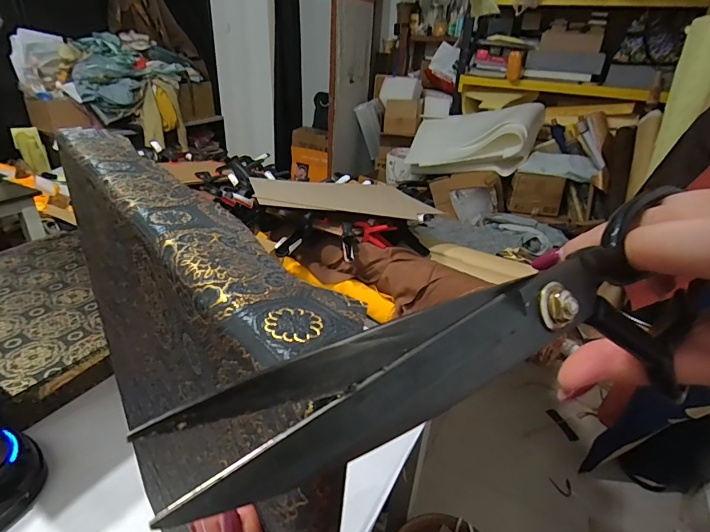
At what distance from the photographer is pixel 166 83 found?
2.121 meters

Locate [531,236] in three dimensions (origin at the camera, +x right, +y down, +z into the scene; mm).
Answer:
(773, -129, 1773)

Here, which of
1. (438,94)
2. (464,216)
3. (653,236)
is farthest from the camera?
(438,94)

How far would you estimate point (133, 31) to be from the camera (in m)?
2.101

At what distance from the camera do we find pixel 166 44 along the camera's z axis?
7.315ft

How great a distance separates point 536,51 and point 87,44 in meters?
2.347

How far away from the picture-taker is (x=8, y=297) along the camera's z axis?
0.584 m

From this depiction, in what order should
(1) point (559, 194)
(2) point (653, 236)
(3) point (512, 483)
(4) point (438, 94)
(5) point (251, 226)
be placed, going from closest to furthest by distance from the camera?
(2) point (653, 236) < (5) point (251, 226) < (3) point (512, 483) < (1) point (559, 194) < (4) point (438, 94)

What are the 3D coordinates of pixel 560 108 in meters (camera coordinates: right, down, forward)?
(1.128, -0.867, 2.220)

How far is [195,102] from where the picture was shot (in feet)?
7.697

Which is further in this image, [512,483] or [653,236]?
[512,483]

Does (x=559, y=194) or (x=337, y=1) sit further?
(x=337, y=1)

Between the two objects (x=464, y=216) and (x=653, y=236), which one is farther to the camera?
(x=464, y=216)

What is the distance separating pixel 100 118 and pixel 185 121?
0.505 metres

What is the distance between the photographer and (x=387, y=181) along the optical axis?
2597 mm

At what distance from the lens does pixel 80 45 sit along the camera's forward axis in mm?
1926

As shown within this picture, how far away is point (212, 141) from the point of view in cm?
262.1

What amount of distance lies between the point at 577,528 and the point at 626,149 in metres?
1.667

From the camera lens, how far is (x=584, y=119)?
207.0cm

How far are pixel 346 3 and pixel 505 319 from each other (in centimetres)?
274.8

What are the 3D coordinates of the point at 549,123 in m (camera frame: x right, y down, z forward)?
(1.062, -0.776, 2.200)

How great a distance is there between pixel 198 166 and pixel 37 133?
112.0cm

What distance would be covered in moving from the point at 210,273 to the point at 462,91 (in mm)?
2615
